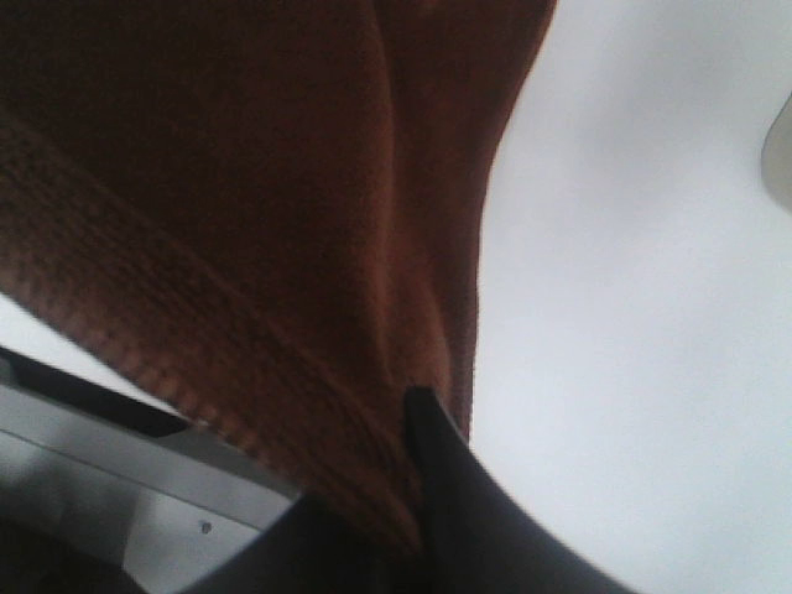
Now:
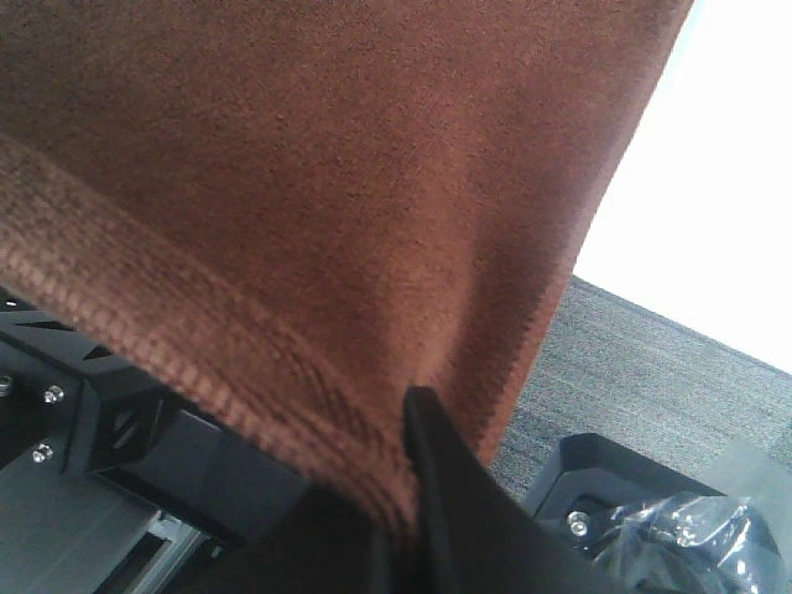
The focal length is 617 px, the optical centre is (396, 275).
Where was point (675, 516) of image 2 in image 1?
out of view
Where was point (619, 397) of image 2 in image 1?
hidden
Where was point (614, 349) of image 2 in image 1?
hidden
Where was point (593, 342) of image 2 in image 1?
hidden
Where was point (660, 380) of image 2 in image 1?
hidden
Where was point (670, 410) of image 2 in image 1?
hidden
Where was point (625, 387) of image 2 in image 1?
hidden
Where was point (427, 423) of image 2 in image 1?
on the gripper
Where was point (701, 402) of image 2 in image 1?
hidden
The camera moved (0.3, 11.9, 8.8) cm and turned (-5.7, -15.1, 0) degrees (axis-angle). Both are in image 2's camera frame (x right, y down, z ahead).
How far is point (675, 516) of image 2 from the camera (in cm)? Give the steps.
Match in image 1: out of view, so can't triangulate
Depth by eye: about 25.4 cm
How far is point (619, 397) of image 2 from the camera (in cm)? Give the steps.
Match in image 1: hidden, so can't triangulate
Depth by eye: about 121.8 cm
